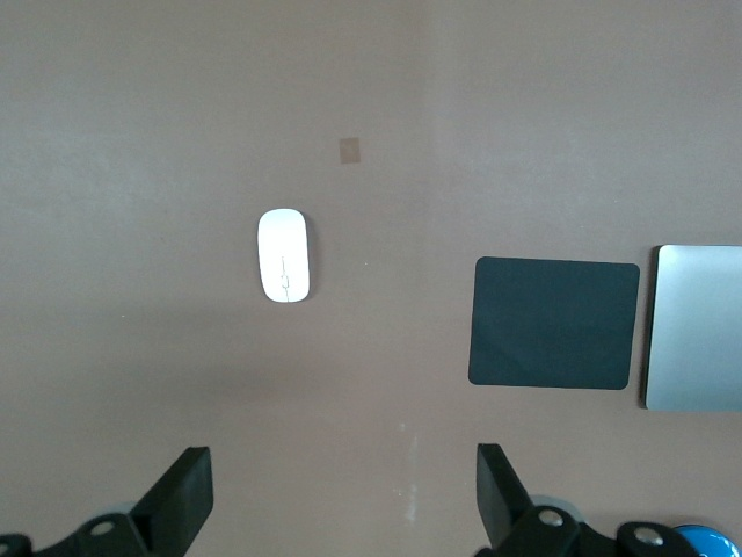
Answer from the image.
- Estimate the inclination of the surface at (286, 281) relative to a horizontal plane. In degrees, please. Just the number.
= 1
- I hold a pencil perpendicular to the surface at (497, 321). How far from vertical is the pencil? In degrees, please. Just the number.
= 0
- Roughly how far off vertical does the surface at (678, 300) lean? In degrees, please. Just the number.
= 90
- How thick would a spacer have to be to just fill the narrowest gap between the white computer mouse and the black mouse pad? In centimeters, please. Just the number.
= 20.3
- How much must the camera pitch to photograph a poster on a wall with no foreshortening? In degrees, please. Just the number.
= 83
